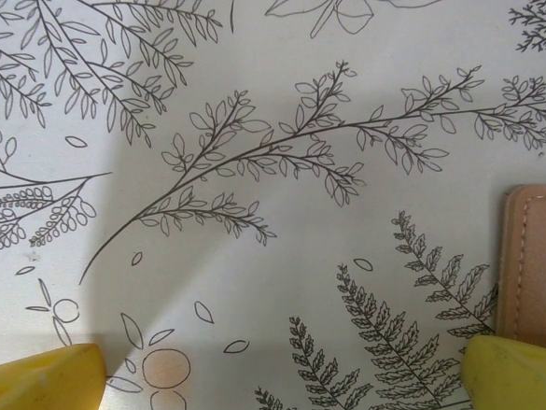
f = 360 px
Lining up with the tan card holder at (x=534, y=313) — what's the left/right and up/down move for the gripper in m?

Shift 0.061 metres right and 0.014 metres up.

